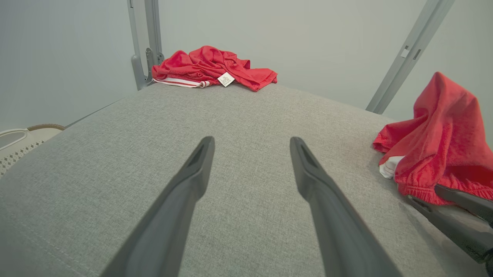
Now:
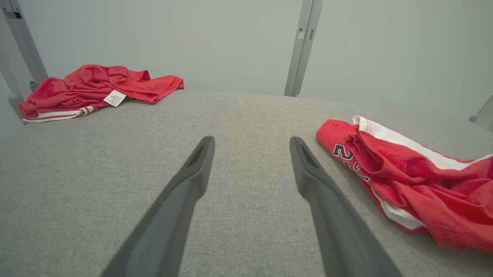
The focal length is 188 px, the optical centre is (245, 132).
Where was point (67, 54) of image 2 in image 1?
[179, 31]
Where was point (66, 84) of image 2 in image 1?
[191, 59]
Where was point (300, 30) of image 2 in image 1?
[405, 47]
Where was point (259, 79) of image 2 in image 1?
[343, 88]
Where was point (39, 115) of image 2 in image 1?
[167, 79]
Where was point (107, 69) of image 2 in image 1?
[222, 53]
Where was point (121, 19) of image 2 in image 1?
[232, 9]
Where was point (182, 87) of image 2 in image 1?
[275, 81]
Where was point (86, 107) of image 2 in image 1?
[205, 82]
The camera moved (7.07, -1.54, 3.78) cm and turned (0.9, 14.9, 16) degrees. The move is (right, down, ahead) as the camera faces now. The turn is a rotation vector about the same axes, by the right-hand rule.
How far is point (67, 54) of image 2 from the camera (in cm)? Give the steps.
Same point in image 1: (179, 31)
Lens distortion: too large to triangulate
Estimated depth ≈ 67.6 cm
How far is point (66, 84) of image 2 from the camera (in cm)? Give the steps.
Same point in image 1: (191, 59)
Lens distortion: too large to triangulate
Estimated depth ≈ 34.1 cm
